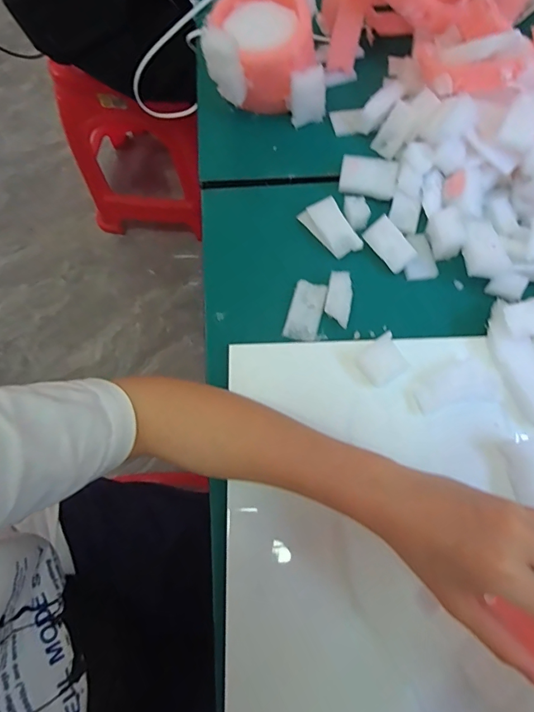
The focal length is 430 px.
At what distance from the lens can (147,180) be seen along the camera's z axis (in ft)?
4.51

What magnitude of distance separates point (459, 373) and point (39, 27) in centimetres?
86.4

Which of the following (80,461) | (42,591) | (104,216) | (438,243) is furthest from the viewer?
(104,216)

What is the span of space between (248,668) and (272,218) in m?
0.37

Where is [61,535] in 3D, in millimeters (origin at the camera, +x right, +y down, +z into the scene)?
(-205, 177, 479)

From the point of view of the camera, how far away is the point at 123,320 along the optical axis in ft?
3.95

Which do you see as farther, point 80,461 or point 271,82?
point 271,82

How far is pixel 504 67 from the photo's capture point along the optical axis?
0.35 metres

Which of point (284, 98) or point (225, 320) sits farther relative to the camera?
point (284, 98)

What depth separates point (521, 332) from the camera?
13.43 inches

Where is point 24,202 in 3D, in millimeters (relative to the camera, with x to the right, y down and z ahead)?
(-722, -471, 1325)

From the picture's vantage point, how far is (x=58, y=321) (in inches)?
47.57

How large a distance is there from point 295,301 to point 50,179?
129.3cm

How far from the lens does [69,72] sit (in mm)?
830

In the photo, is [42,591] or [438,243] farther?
[438,243]

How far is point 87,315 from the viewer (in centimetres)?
121.4

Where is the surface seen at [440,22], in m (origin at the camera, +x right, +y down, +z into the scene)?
(0.179, -0.346, 0.397)

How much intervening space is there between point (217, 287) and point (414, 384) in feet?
0.65

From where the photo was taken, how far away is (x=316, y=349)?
371mm

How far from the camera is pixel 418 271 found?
0.39 m

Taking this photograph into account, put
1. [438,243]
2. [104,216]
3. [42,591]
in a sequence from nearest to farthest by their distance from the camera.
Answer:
[42,591], [438,243], [104,216]

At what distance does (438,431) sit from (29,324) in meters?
1.16

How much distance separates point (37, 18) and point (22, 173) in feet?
2.46
